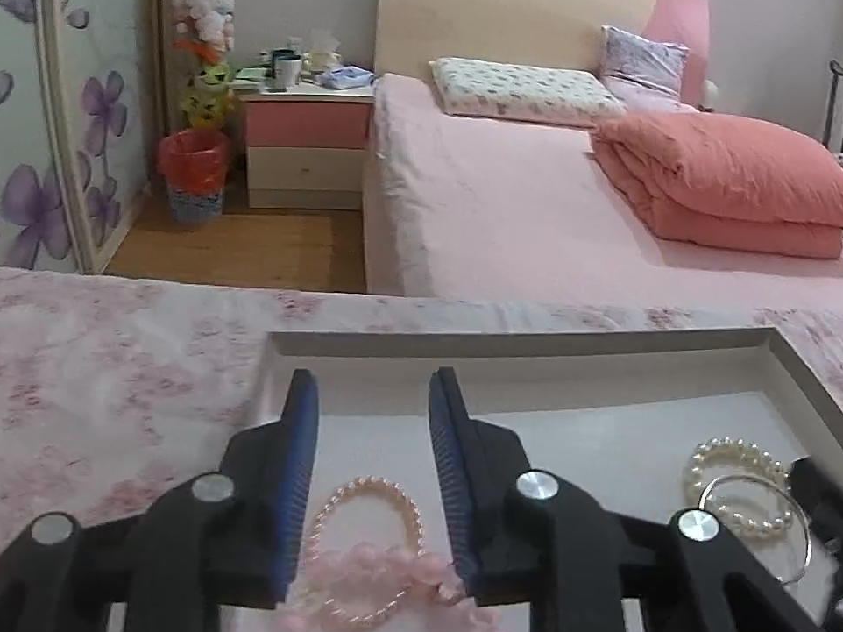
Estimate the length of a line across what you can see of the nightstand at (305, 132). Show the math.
Actual size ≈ 45.6 cm
Endpoints: (305, 207), (306, 82)
Size in pixels = √((306 - 305)² + (207 - 82)²) = 125 px
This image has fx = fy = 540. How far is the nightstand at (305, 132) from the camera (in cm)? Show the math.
Depth = focal length × actual size / size in pixels = 540 × 45.6 / 125 = 197.0 cm
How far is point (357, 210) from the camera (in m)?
2.00
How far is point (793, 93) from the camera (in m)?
2.11
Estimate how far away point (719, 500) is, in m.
0.21
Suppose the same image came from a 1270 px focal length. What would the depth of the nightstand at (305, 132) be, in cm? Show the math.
Depth = focal length × actual size / size in pixels = 1270 × 45.6 / 125 = 463.3 cm
